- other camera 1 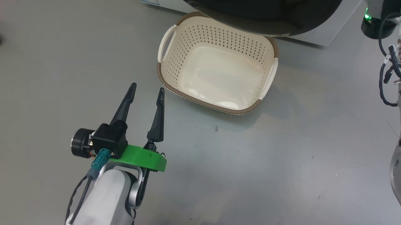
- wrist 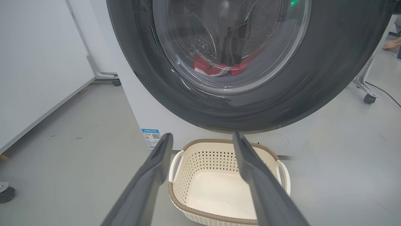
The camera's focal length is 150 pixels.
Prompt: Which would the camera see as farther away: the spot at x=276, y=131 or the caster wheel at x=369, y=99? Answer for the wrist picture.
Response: the caster wheel at x=369, y=99

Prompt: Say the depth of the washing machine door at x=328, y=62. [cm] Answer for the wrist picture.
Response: 30.0 centimetres

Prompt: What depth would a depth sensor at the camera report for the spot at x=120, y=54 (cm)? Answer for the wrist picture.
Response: 39.5 centimetres

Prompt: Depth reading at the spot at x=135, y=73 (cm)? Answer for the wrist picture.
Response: 40.3 centimetres

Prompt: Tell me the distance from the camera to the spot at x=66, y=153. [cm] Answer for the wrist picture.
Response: 68.8 centimetres

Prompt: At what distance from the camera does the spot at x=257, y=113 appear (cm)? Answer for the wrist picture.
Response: 40.1 centimetres

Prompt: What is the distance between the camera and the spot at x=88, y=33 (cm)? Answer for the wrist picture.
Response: 99.6 centimetres

